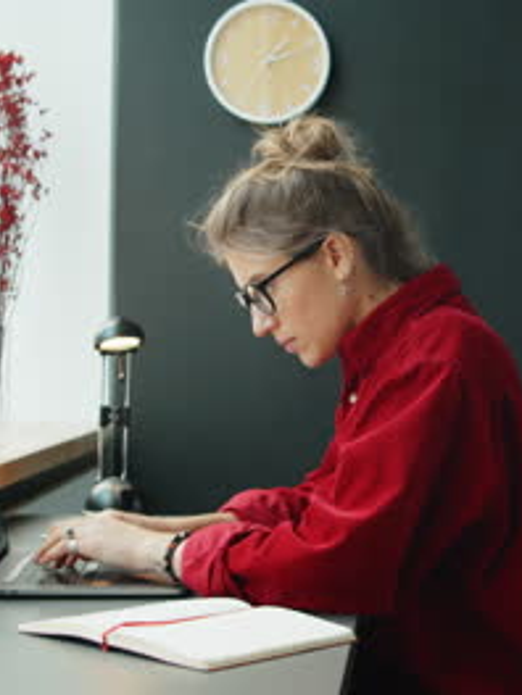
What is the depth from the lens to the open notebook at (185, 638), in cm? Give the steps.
Edges: (20, 631), (353, 631)
Real size parallel to the image plane ~ 39.0 cm
Size in pixels = 353 - 20 = 333 px
Focal length ~ 1300 px
Distance from the camera = focal length * real size / size in pixels = 1300 * 39.0 / 333 = 152.3 cm
